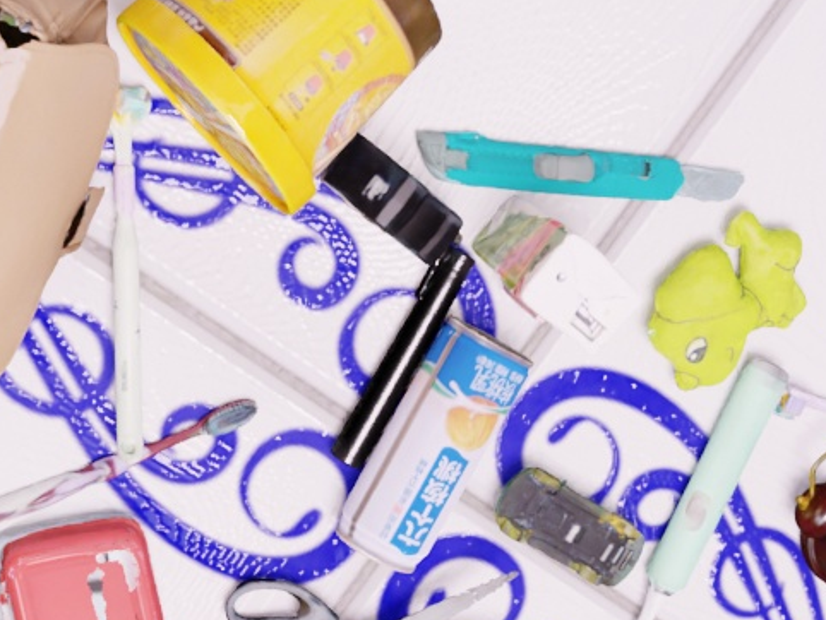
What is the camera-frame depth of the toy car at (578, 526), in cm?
89.9
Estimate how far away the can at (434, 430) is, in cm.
85.4
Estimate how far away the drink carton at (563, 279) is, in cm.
80.8
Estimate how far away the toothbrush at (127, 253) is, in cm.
79.6
